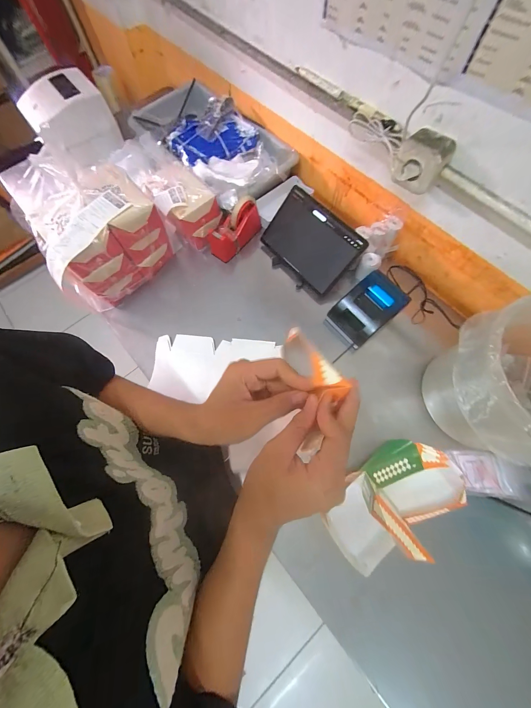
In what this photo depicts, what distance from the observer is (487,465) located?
539 mm

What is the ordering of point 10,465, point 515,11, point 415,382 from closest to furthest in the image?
point 10,465 → point 515,11 → point 415,382

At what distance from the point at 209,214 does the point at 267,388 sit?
560 millimetres

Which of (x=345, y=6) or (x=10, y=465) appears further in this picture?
(x=345, y=6)

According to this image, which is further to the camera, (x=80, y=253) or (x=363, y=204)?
(x=363, y=204)

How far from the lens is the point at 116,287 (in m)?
0.637

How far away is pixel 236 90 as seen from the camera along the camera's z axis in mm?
730

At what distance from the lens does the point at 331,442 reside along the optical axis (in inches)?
9.06

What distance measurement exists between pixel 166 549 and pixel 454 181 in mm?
712

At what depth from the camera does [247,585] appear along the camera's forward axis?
0.850ft

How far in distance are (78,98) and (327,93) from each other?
2.328 ft

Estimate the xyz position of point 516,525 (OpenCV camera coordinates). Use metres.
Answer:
(0.653, 0.443, 0.716)

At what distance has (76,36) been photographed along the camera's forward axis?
1.112 metres

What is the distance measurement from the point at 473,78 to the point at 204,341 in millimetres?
653

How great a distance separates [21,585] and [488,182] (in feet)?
2.417

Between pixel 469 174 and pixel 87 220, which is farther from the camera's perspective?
pixel 87 220

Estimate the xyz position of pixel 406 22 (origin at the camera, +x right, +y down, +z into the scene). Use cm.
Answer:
(21.3, -50.4, 38.6)

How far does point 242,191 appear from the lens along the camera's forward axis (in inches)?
26.86

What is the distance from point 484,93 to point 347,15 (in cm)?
27.2

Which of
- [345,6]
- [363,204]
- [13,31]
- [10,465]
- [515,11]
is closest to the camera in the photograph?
[10,465]

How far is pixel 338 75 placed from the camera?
51.8 cm

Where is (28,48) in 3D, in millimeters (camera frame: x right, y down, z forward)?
(-1028, -1327, 1074)

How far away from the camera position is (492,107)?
39.5 cm
